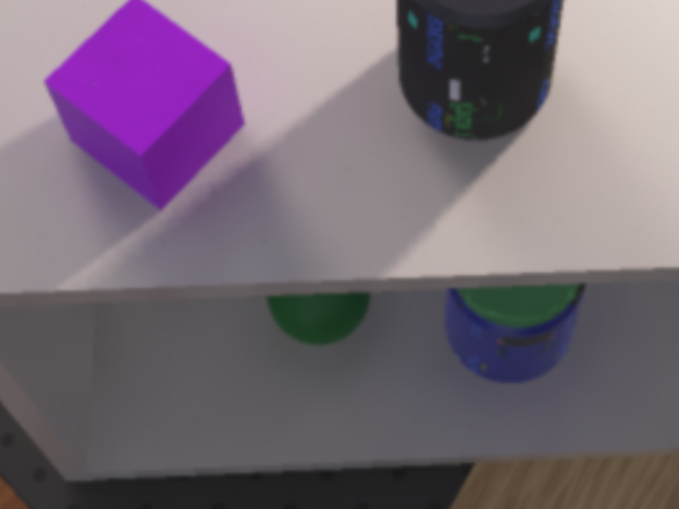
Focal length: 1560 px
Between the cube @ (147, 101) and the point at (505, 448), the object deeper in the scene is the point at (505, 448).
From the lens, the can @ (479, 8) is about 0.635 m away.
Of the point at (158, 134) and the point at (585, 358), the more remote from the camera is the point at (585, 358).
